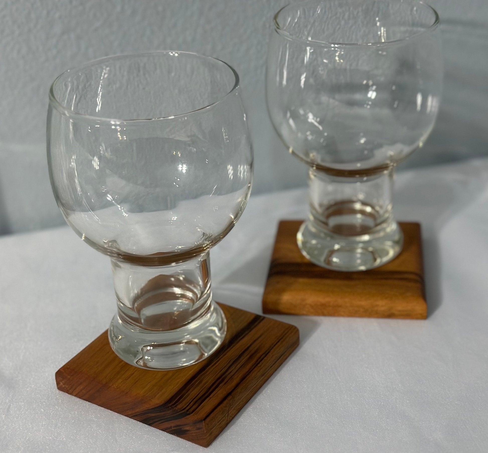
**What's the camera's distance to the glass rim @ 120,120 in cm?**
40.4 cm

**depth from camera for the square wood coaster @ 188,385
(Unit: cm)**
44.6 cm

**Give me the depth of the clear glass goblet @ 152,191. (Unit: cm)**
43.1 cm

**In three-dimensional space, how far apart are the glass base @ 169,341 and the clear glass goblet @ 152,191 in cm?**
7.4 cm

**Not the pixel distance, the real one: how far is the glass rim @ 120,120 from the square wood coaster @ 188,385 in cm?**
12.3 cm

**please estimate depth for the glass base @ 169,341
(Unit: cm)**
46.1 cm

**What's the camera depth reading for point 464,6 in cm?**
61.4 cm

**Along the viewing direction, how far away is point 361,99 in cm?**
51.7 cm

